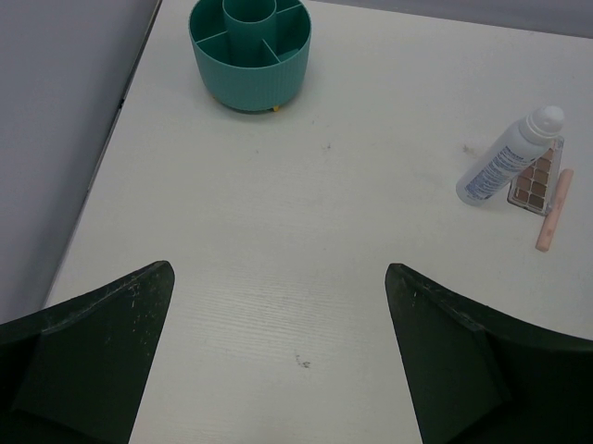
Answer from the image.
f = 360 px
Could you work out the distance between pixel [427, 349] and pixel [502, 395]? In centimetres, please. 3.8 centimeters
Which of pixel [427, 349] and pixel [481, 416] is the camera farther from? Pixel [427, 349]
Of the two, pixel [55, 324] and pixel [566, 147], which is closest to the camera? Pixel [55, 324]
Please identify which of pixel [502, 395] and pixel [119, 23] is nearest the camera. Pixel [502, 395]
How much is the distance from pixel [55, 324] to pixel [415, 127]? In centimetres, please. 50.2 centimeters
